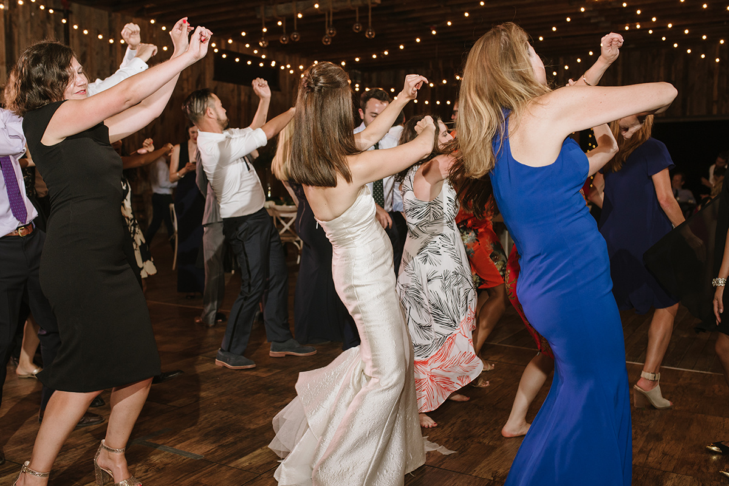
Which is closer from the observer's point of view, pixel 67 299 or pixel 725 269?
pixel 67 299

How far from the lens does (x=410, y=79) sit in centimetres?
230

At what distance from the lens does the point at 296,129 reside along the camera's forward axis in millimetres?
2113

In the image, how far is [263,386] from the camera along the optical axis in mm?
3332

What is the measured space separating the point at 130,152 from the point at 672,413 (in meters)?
8.84

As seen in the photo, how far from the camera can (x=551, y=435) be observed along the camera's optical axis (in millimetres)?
1681

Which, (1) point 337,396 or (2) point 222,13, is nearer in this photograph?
(1) point 337,396

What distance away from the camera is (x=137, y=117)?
223 centimetres

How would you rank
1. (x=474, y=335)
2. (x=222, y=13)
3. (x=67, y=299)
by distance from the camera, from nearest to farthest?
1. (x=67, y=299)
2. (x=474, y=335)
3. (x=222, y=13)

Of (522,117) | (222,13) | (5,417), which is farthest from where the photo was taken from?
(222,13)

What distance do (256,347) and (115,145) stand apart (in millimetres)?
1668

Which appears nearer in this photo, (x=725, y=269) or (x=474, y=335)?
(x=725, y=269)

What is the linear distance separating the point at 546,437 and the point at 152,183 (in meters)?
6.44

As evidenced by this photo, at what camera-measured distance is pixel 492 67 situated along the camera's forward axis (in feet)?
5.57

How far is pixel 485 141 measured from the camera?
1.71 m

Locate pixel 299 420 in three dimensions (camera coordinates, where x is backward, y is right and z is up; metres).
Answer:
(-2.33, -0.25, -0.69)

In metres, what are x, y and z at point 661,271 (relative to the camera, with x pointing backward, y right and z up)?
(-2.63, 1.30, -0.12)

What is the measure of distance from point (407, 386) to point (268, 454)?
0.69 m

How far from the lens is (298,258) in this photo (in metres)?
8.13

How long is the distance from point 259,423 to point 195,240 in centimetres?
355

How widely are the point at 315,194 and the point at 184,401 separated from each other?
1.58 meters

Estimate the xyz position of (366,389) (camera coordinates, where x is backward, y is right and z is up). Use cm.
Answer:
(-206, 1, -50)

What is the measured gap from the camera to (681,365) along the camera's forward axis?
3.74 m
